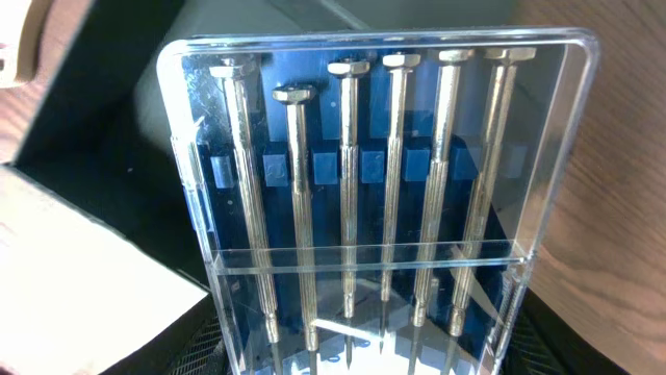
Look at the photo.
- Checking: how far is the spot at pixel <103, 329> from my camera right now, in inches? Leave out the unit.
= 12.0
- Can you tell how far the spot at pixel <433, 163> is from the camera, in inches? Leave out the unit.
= 2.6
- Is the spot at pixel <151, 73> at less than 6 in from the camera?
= No
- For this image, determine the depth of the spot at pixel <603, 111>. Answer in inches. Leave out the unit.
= 11.0
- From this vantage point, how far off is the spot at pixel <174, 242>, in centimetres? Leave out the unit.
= 25.0
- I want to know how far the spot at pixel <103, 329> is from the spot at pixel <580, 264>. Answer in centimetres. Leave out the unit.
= 43.8
